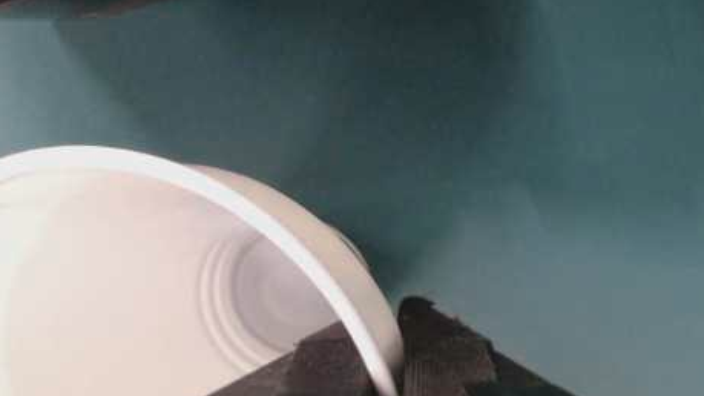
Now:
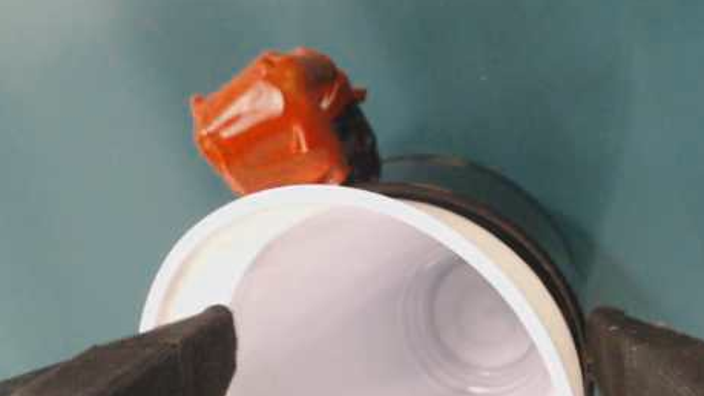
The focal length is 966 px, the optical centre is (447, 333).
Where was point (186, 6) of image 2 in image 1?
out of view
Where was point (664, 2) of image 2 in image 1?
out of view
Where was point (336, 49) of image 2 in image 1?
out of view
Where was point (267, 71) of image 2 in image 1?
out of view
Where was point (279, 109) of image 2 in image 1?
out of view
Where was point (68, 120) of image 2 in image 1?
out of view
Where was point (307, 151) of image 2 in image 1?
out of view
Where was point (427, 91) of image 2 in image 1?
out of view
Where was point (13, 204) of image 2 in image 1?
out of view
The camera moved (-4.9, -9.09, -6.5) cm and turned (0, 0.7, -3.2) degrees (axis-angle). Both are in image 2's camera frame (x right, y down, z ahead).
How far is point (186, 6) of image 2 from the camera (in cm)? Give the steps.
Same point in image 1: out of view, so can't triangulate
Depth ≈ 22.7 cm
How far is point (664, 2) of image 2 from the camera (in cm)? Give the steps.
Same point in image 1: out of view, so can't triangulate
Depth ≈ 21.7 cm
